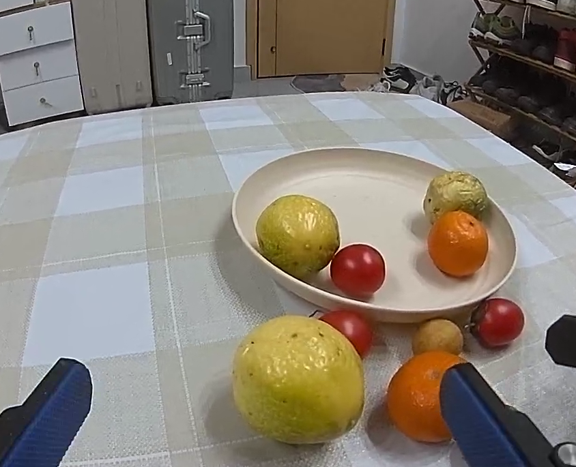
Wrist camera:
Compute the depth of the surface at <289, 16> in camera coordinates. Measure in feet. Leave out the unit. 7.0
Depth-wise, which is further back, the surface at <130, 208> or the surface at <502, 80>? surface at <502, 80>
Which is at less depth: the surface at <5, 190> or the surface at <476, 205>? surface at <476, 205>
